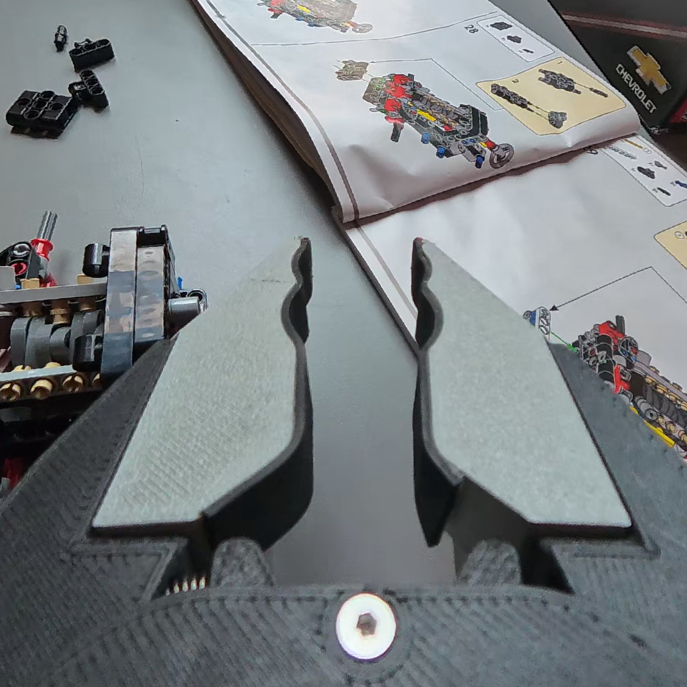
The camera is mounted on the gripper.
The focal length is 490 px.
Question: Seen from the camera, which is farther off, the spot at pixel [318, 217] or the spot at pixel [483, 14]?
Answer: The spot at pixel [483, 14].

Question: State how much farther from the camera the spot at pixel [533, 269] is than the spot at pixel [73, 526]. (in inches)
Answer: 6 inches.

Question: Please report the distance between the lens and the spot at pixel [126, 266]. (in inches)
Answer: 6 inches.

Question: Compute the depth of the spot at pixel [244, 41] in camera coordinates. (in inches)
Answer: 10 inches.

